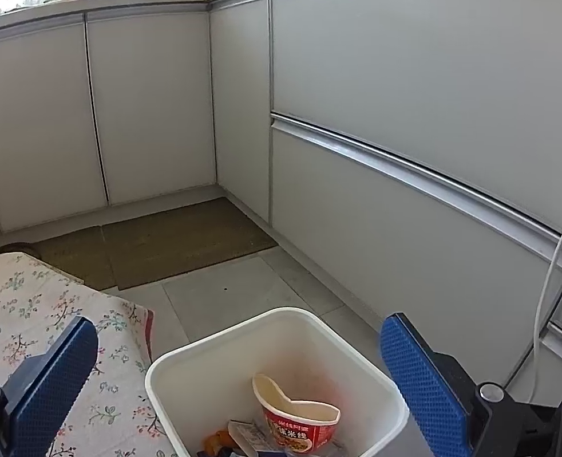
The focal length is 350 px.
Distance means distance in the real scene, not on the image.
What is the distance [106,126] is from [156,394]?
915 mm

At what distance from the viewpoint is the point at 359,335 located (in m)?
0.758

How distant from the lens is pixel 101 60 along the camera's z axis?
87.4cm

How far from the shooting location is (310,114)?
71.3 centimetres

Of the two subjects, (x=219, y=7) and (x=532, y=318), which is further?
(x=219, y=7)

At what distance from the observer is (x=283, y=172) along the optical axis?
0.862 m

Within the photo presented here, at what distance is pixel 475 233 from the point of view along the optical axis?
446mm

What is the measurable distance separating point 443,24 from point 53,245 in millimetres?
1214

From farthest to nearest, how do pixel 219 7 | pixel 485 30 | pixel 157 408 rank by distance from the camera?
pixel 219 7
pixel 485 30
pixel 157 408

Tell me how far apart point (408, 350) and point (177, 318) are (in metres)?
0.768

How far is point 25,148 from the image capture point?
848 mm

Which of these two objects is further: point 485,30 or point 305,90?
point 305,90

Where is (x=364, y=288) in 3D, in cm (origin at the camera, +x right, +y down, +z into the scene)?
(17.2, 12.2, 70.0)

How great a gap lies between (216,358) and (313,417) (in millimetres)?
138

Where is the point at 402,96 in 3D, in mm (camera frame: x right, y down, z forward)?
(193, -202, 499)

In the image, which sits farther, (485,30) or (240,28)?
(240,28)

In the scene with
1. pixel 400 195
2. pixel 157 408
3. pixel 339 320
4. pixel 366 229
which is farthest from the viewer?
pixel 339 320

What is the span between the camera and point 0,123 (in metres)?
0.769

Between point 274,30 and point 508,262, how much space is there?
0.676m

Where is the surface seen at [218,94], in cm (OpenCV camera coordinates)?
(-19.4, -43.6, 107.4)

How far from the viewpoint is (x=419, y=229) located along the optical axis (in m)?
0.539

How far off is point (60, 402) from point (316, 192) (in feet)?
2.352

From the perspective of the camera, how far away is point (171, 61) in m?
0.995
